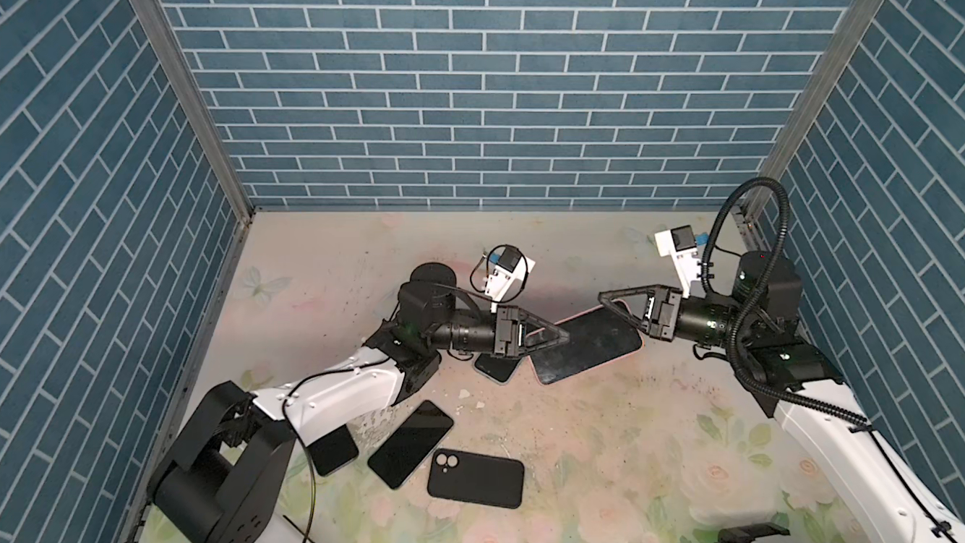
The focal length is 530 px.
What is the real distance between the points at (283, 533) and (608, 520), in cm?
48.8
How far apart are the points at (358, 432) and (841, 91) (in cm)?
106.5
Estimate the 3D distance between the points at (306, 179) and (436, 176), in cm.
30.0
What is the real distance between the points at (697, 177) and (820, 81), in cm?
29.6
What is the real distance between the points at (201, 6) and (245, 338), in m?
0.602
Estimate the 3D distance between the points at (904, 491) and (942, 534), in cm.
3.7
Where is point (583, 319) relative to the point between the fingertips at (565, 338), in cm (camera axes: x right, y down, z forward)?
2.6, -2.3, 0.7
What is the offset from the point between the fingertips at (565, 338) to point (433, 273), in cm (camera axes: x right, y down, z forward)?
-17.2, -8.8, -6.4
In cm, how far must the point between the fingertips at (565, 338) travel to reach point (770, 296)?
25.2
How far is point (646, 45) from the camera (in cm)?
96.4
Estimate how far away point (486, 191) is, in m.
1.231
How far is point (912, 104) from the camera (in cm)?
81.8
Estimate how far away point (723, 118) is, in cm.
108.8
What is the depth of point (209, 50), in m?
0.969
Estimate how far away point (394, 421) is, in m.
0.914
